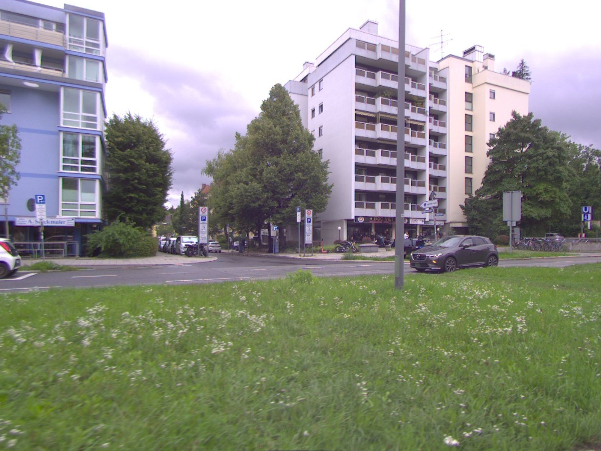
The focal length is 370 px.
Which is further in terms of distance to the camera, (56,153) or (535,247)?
(535,247)

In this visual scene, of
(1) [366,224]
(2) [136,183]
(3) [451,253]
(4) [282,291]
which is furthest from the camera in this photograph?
(1) [366,224]

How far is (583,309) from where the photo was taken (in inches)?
236

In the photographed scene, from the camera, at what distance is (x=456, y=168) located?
166 ft

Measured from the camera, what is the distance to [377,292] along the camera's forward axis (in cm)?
680

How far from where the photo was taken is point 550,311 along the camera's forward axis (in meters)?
5.67

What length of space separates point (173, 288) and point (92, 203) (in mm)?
19521

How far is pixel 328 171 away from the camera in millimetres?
44355

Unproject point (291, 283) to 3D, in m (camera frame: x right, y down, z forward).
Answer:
(-0.21, 1.28, 8.50)

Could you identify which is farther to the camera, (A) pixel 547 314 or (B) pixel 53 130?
(B) pixel 53 130

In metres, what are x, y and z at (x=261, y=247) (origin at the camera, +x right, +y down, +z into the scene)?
(-4.74, 2.61, 45.42)

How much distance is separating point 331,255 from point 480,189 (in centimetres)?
2639

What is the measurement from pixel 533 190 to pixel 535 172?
2117 mm

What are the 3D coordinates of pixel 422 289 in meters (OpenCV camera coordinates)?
(2.29, 1.16, 6.90)

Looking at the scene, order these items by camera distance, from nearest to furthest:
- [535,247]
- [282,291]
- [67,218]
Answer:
1. [282,291]
2. [67,218]
3. [535,247]

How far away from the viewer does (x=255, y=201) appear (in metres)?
35.9

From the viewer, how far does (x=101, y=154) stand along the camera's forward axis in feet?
94.1

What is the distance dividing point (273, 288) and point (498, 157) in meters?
44.0

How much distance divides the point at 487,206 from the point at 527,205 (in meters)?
4.16

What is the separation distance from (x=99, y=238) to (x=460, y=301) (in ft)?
75.9

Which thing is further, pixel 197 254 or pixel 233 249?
pixel 233 249

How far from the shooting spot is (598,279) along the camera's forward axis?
10.6 meters

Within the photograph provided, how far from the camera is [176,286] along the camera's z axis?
26.4 feet
